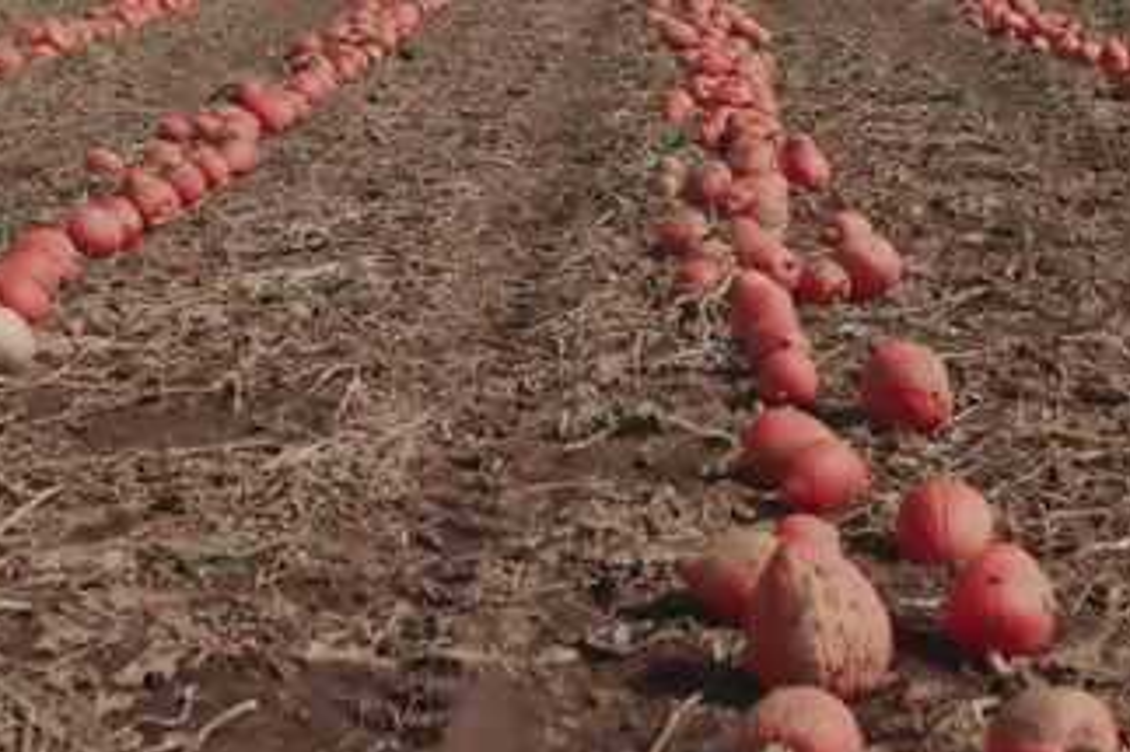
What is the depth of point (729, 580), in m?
4.305
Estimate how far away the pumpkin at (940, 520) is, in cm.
465.6
